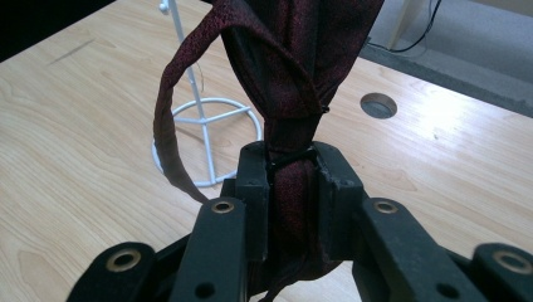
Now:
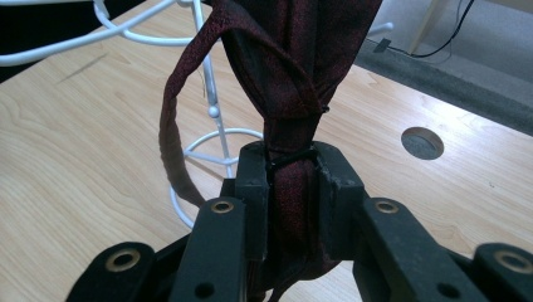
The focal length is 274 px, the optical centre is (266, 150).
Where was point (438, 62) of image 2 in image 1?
[415, 56]
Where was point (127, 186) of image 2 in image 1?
[113, 149]
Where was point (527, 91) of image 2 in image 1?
[497, 81]
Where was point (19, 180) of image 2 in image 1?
[13, 147]
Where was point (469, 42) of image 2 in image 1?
[444, 37]
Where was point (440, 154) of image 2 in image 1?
[394, 114]
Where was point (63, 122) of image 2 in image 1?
[53, 98]
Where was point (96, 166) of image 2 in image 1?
[84, 134]
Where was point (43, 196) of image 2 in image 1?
[36, 160]
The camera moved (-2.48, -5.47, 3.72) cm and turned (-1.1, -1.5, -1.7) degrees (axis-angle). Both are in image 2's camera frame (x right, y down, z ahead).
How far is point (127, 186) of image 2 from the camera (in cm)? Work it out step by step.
Match in image 1: (113, 149)
Lens distortion: small
Corrected for the turn = (113, 149) rotated by (1.1, 1.5, 1.7) degrees = (122, 139)
Disparity in y = 139 - 186 = -47 px
Pixels from centre = 139 - 150 = -11 px
Depth = (focal length × move down - pixels from centre × move ahead) / disparity = (274 × (-5.47) - (-11) × 3.72) / (-47) = (-1498.78 - (-40.92)) / (-47) = -1457.86 / (-47) = 31.0 cm
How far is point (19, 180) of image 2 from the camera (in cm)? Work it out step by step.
Match in image 1: (13, 147)
Lens distortion: small
Corrected for the turn = (13, 147) rotated by (1.1, 1.5, 1.7) degrees = (26, 135)
Disparity in y = 135 - 180 = -45 px
Pixels from centre = 135 - 150 = -15 px
Depth = (focal length × move down - pixels from centre × move ahead) / disparity = (274 × (-5.47) - (-15) × 3.72) / (-45) = (-1498.78 - (-55.8)) / (-45) = -1442.98 / (-45) = 32.1 cm
